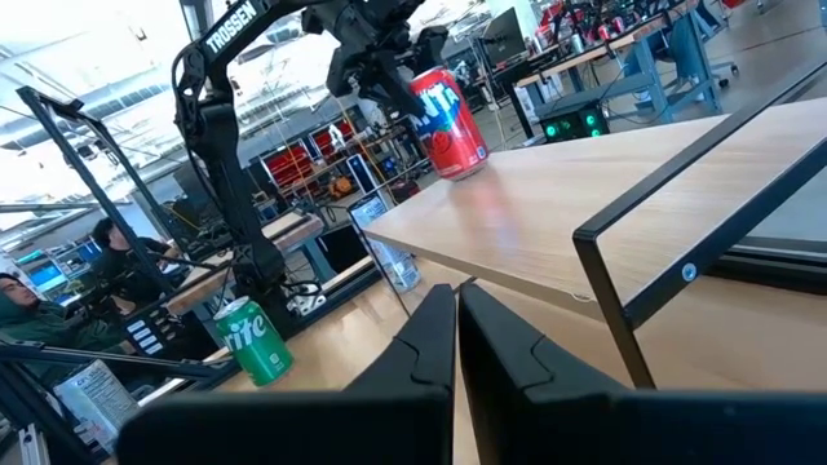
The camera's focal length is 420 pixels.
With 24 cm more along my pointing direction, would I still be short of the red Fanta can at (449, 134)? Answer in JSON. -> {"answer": true}
